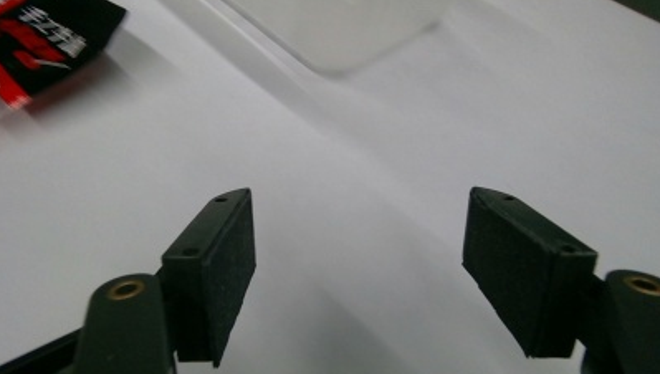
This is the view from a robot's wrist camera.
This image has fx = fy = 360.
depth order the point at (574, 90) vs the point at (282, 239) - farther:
the point at (574, 90)
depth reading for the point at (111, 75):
0.189 m
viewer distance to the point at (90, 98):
0.178 m
